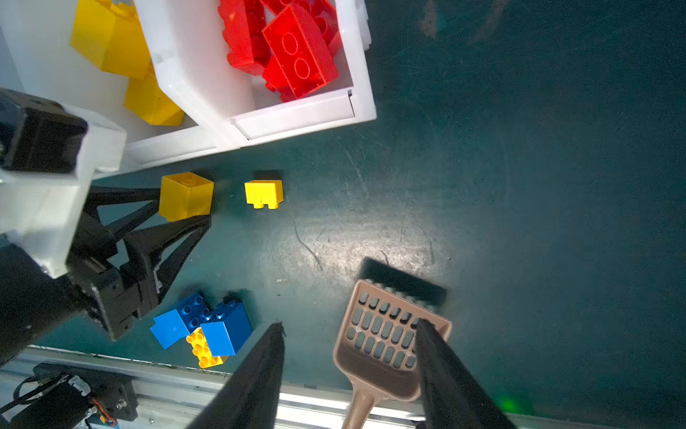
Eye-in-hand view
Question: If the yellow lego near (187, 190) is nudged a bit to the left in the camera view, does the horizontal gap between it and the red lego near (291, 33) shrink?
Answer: no

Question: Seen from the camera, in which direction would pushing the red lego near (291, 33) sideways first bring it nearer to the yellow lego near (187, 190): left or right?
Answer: left

